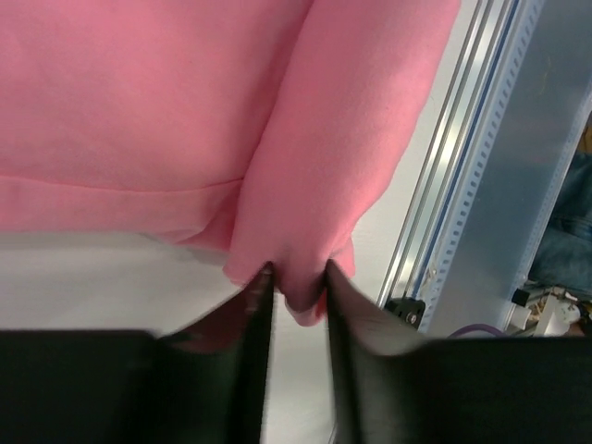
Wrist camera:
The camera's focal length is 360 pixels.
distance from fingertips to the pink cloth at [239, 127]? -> 6.6 cm.
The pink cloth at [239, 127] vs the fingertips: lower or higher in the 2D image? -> Higher.
